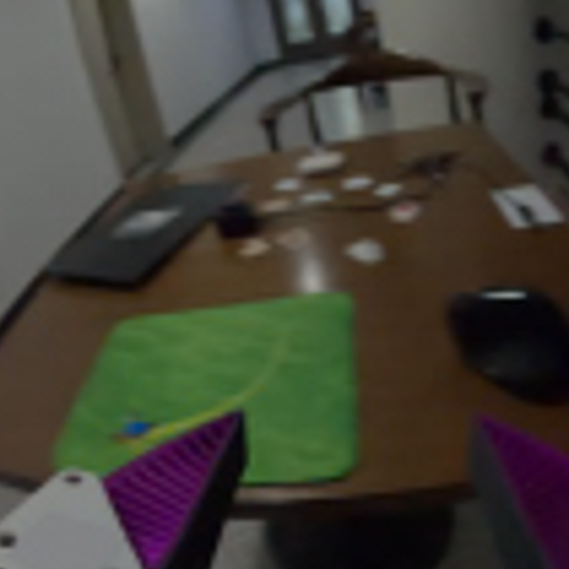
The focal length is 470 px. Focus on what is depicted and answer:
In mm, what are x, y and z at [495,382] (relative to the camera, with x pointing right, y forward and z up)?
(151, 316, -74)

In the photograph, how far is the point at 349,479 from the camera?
0.942ft

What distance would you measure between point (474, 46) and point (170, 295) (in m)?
1.40

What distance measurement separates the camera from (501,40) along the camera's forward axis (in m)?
1.32

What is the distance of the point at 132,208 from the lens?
78.3 cm

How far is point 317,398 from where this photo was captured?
353mm

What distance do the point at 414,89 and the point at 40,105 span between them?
6.464 feet

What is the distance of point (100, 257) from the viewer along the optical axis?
25.19 inches

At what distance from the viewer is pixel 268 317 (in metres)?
0.46

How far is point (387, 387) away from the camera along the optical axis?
1.133 feet

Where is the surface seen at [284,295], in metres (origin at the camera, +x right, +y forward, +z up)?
(0.000, 0.483, -0.011)

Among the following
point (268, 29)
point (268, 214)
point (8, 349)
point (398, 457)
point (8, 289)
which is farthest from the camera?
point (268, 29)

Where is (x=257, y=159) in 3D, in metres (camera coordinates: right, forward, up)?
(-0.055, 0.877, 0.234)

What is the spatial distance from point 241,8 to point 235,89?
1.43 metres

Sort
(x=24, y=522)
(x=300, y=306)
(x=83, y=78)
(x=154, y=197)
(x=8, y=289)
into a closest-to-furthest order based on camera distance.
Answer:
(x=24, y=522) < (x=300, y=306) < (x=154, y=197) < (x=8, y=289) < (x=83, y=78)

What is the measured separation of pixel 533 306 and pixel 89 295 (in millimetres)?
517

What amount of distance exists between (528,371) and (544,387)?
0.059 ft

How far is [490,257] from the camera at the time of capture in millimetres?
448

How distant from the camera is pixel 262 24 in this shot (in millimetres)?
5997

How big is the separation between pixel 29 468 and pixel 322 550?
0.77 metres

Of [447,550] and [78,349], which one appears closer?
[78,349]

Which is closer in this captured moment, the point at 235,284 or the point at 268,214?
the point at 235,284

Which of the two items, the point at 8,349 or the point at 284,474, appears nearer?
the point at 284,474
